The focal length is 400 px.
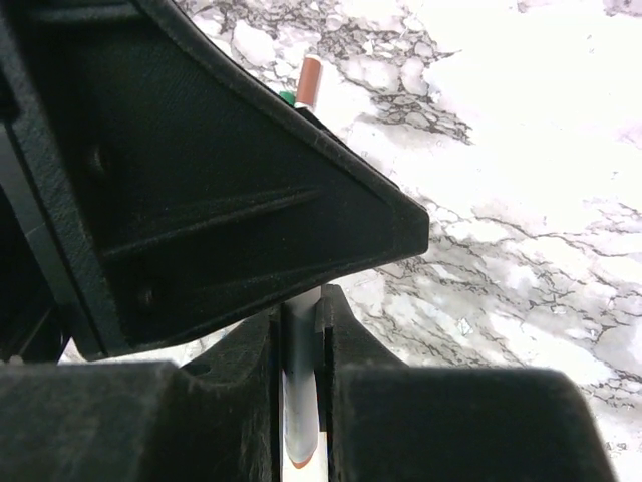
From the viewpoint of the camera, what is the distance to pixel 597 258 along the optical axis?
0.756ft

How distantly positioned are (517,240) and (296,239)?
0.194m

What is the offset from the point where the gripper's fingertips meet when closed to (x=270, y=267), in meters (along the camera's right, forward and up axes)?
(-0.006, -0.055, 0.012)

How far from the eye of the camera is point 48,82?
6.0 centimetres

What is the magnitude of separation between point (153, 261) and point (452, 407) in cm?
6.9

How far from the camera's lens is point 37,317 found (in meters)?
0.068

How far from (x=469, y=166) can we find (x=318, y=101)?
0.109 meters

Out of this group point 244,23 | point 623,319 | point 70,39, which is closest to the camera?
point 70,39

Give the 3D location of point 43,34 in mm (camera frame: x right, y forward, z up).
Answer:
(-43, 60, 32)

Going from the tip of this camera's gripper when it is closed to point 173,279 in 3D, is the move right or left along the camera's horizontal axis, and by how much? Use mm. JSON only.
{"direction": "left", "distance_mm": 26}

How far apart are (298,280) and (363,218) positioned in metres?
0.022

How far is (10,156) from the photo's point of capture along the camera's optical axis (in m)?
0.059

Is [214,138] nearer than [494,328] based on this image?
Yes

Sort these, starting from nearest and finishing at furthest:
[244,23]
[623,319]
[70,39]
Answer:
1. [70,39]
2. [623,319]
3. [244,23]

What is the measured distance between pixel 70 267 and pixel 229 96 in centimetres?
4.2

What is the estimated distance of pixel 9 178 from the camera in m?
0.061

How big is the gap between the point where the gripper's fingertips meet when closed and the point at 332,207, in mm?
61

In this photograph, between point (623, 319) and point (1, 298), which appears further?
point (623, 319)

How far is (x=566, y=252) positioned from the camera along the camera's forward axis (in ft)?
0.770

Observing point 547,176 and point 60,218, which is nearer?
point 60,218

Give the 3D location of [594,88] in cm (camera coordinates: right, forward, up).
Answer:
(15.7, 22.6, 8.9)

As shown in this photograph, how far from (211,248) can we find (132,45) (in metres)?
0.041

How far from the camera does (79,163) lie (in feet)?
0.219

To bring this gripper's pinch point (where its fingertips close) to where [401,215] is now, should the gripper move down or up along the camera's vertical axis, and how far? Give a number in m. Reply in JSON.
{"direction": "up", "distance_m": 0.025}

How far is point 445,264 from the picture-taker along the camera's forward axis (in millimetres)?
254

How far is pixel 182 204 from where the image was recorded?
82mm

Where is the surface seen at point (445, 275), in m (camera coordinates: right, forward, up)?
(0.079, 0.254, -0.021)
